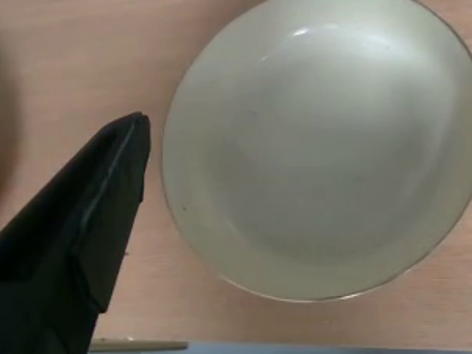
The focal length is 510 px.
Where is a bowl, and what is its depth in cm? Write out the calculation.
Location: (328, 127)
Edge pixels: (205, 261), (444, 21)
Size in pixels = sqrt((444 - 205)^2 + (261 - 21)^2) = 339 px
Physical size ≈ 14.1 cm
Depth = focal length * physical size / size in pixels = 510 * 14.1 / 339 = 21.2 cm
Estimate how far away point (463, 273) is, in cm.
20.0
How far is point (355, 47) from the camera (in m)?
0.236
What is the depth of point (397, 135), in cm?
22.2
